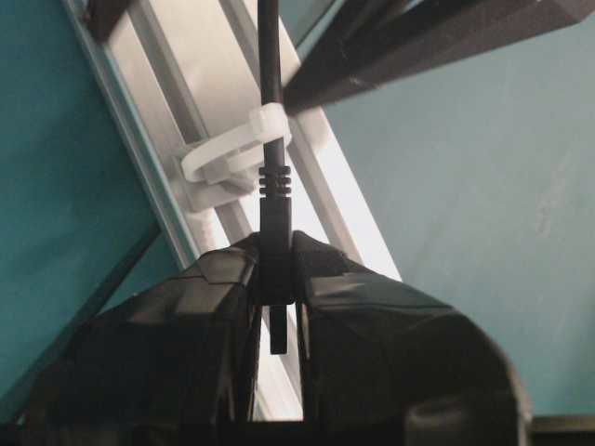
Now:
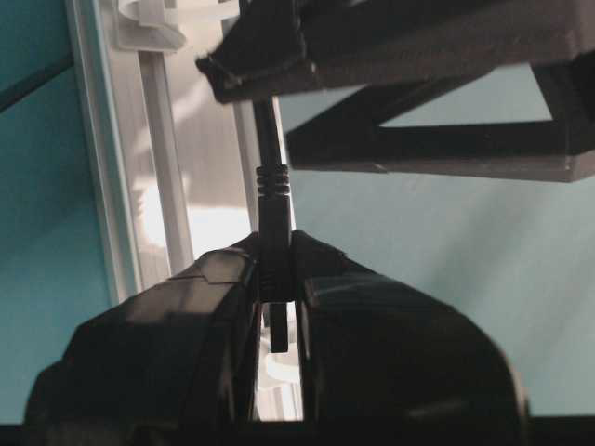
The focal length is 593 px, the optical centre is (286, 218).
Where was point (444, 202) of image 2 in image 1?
[581, 233]
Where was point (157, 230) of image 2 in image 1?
[281, 380]
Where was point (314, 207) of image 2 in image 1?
[438, 288]
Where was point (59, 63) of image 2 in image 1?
[147, 234]
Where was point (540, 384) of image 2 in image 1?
out of view
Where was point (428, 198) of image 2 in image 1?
[560, 235]
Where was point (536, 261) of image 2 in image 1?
out of view
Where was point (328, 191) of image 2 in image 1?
[448, 266]
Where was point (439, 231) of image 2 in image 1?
[585, 267]
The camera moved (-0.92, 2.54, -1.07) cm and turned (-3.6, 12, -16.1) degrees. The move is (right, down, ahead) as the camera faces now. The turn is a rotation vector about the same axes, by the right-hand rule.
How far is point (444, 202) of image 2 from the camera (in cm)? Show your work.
Match in image 1: (581, 233)
Lens distortion: small
Without the rotation = (581, 233) rotated by (3.6, -12, 16.1) degrees = (430, 255)
Parallax in y = 255 - 202 = 53 px
Pixels from centre = 255 - 218 = 37 px
Depth = (focal length * move down - pixels from centre * move ahead) / parallax = (593 * 2.54 - 37 * (-1.07)) / 53 = (1506.22 - (-39.59)) / 53 = 1545.81 / 53 = 29.2 cm
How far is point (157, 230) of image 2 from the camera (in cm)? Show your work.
Match in image 1: (281, 380)
Lens distortion: small
Without the rotation = (281, 380) rotated by (3.6, -12, 16.1) degrees = (116, 320)
Parallax in y = 320 - 230 = 90 px
Pixels from centre = 320 - 218 = 102 px
Depth = (focal length * move down - pixels from centre * move ahead) / parallax = (593 * 2.54 - 102 * (-1.07)) / 90 = (1506.22 - (-109.14)) / 90 = 1615.36 / 90 = 17.9 cm
